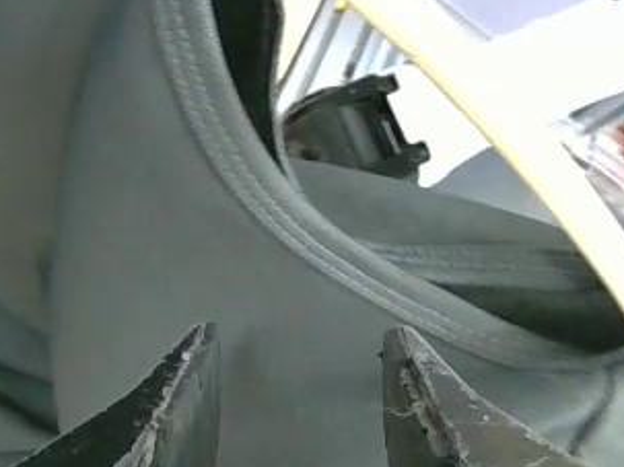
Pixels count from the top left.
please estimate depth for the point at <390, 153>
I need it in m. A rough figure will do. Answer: approximately 0.46 m
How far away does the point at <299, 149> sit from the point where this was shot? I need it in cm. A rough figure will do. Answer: approximately 47 cm
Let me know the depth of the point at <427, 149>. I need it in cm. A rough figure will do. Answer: approximately 46 cm
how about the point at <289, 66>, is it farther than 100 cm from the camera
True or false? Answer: false
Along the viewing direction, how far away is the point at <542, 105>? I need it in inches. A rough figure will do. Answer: approximately 18 in
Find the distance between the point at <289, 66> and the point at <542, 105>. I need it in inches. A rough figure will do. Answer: approximately 10 in
